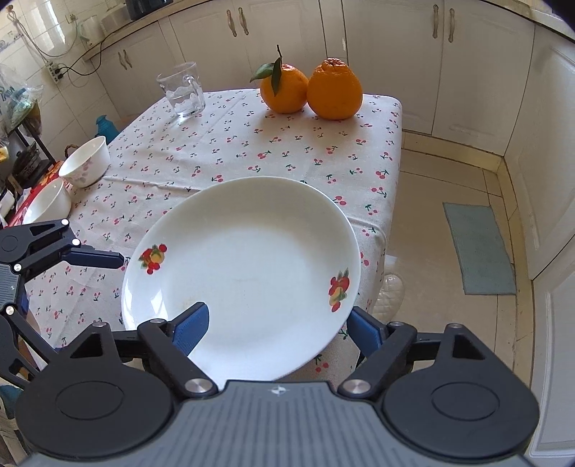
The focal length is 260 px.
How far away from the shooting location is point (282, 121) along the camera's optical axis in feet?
1.238

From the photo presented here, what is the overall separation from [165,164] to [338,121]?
0.869ft

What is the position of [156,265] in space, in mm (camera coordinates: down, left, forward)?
(15, 97, 197)

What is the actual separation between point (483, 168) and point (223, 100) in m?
1.194

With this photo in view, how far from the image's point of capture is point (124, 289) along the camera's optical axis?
17.0cm

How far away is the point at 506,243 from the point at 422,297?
0.454 meters

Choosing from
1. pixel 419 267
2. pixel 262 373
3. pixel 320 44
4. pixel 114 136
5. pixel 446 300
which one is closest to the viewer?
pixel 262 373

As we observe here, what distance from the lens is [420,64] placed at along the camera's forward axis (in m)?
0.741

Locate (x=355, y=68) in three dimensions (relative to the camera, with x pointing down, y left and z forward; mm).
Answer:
(-729, -316, 882)

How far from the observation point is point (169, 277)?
199mm

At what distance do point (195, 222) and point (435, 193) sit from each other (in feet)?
3.361

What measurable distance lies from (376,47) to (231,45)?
0.648m

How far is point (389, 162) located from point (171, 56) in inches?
55.85

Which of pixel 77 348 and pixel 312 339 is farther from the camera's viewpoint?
pixel 312 339

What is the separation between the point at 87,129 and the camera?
141.6 cm

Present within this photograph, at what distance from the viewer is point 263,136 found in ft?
1.188

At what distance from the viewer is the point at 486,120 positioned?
775 mm

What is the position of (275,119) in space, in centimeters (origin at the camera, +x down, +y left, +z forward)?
(-19.8, 0.5, 38.4)

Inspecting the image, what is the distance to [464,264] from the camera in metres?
0.746

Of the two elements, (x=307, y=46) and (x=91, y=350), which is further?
(x=307, y=46)

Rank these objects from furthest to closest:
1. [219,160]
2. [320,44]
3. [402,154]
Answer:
[402,154] → [320,44] → [219,160]

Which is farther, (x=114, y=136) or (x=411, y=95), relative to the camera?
(x=114, y=136)

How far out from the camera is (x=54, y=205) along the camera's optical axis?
313 millimetres
